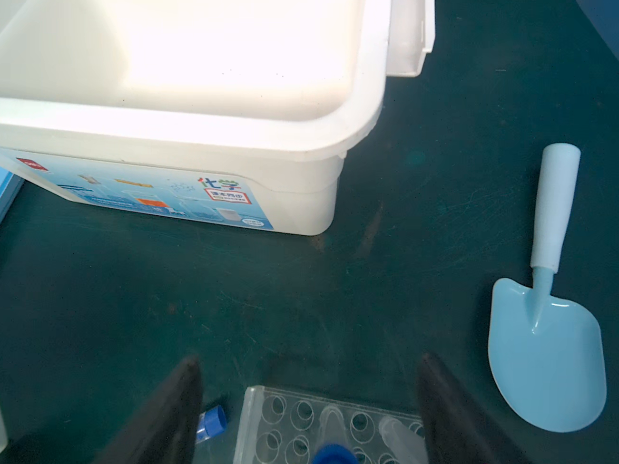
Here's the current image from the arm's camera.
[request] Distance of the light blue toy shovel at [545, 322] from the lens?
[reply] It's roughly 25.1 cm from the lens.
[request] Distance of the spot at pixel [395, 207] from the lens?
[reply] It's roughly 29.4 cm from the lens.
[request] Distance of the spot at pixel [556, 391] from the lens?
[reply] It's roughly 23.4 cm from the lens.
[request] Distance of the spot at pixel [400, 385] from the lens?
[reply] It's roughly 25.0 cm from the lens.
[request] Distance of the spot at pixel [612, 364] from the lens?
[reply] It's roughly 24.4 cm from the lens.
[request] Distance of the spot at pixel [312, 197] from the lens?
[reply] It's roughly 20.3 cm from the lens.
